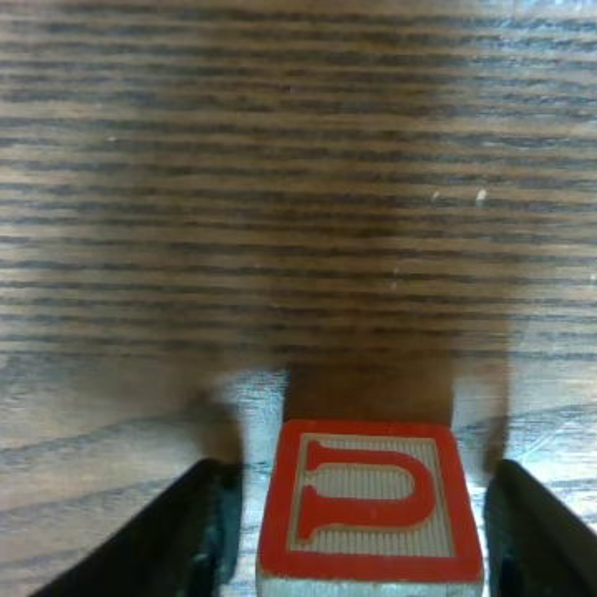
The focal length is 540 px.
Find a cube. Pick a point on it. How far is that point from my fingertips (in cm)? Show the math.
Where the fingertips would meet: pixel (340, 490), depth ≈ 9.5 cm
Cube: pixel (367, 521), depth ≈ 7.5 cm
Ahead = object depth − fingertip depth = 7.5 − 9.5 = -2.0 cm
Right of the fingertips ≈ 0.4 cm
Down from the fingertips ≈ -0.3 cm
Straight-line distance = √(ahead² + right² + down²) = √((-2.0)² + 0.4² + (-0.3)²) = 2.1 cm
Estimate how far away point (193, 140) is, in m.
0.072
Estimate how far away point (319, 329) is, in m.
0.086
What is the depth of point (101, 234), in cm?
7.9
